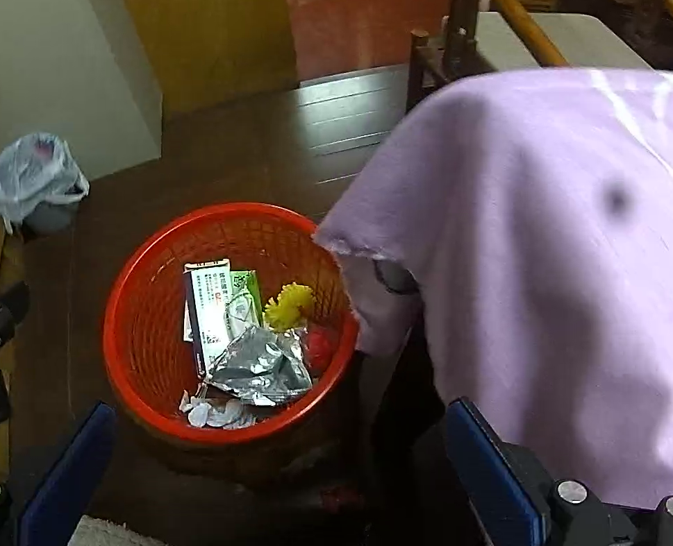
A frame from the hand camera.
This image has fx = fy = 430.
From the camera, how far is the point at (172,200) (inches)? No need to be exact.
~45 inches.
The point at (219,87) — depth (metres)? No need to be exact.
~1.45 metres.
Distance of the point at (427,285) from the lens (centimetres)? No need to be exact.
~21 centimetres.
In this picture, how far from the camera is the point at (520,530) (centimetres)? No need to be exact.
~7 centimetres.
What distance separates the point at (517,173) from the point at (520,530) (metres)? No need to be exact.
~0.11 metres.
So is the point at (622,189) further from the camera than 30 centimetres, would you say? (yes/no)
No.
